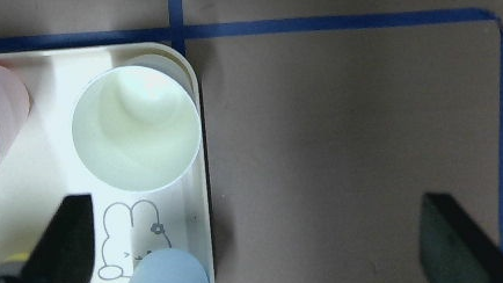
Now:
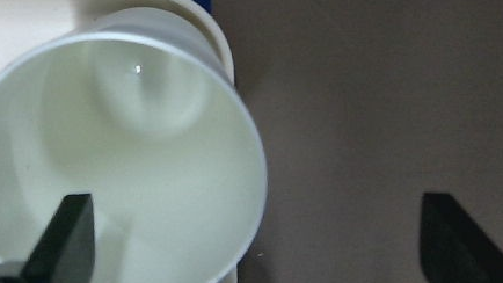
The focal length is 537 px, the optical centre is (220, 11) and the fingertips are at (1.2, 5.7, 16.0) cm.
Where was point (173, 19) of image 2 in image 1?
[163, 59]
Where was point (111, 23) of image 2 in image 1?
[131, 63]
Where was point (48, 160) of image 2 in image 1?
[103, 134]
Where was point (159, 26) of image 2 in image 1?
[156, 63]
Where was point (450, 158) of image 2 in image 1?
[327, 132]
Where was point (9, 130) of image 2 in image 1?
[86, 117]
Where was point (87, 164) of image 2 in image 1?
[123, 137]
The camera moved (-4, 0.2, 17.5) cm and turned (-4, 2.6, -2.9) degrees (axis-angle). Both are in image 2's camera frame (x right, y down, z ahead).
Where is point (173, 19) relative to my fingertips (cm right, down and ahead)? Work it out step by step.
Same point in image 1: (163, 59)
Lens distortion: small
With the camera's turn undone = (163, 59) rotated by (4, -2.6, 2.9) degrees = (137, 18)
Disparity in x = 137 - 173 = -36 px
Pixels from centre = 137 - 220 = -83 px
Depth = (focal length * move right - pixels from centre * move ahead) / disparity = (537 * (-4) - (-83) * 17.5) / (-36) = (-2148 - (-1452.5)) / (-36) = -695.5 / (-36) = 19.3 cm
Right of the camera = (x - centre x) * depth / focal length = (173 - 220) * 19.3 / 537 = -1.7 cm
Down from the camera = (y - centre y) * depth / focal length = (19 - 11) * 19.3 / 537 = 0.3 cm
From the fingertips = (right, down, depth) - fingertips = (-1.7, 0.3, 19.3) - (1.2, 5.7, 16.0) = (-2.9, -5.4, 3.3) cm
Between the fingers? no
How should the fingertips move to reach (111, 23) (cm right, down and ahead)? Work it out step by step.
Same point in image 1: (131, 63)
Lens distortion: small
With the camera's turn undone = (131, 63) rotated by (4, -2.6, 2.9) degrees = (105, 20)
Disparity in x = 105 - 111 = -6 px, too small to triangulate
Depth: about 16.3 cm
Right of the camera = (x - centre x) * depth / focal length = (111 - 220) * 16.3 / 537 = -3.3 cm
Down from the camera = (y - centre y) * depth / focal length = (23 - 11) * 16.3 / 537 = 0.4 cm
From the fingertips = (right, down, depth) - fingertips = (-3.3, 0.4, 16.3) - (1.2, 5.7, 16.0) = (-4.5, -5.3, 0.3) cm
Between the fingers? no
